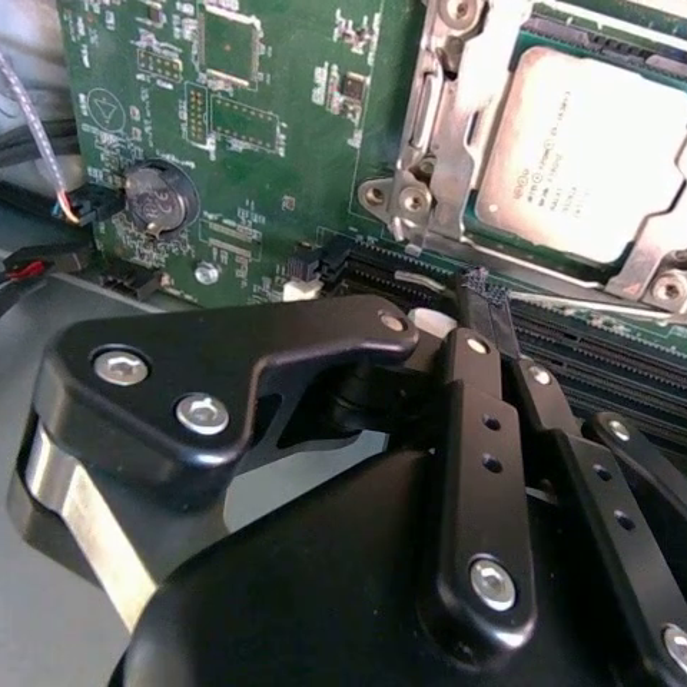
The estimated width of the coin battery is two centimetres.
The distance separating the coin battery at [155, 196] and the cpu cover at [686, 236] is roughly fifteen centimetres.
The green motherboard appears at a camera distance of sixteen centimetres.
